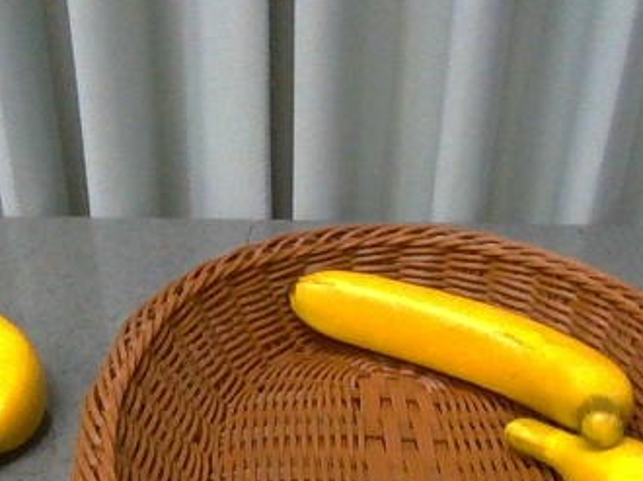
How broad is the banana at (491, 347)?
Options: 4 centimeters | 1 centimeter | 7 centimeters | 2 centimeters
4 centimeters
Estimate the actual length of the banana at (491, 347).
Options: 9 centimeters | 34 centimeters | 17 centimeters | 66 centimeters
17 centimeters
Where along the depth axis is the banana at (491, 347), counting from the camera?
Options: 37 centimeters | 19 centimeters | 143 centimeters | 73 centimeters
37 centimeters
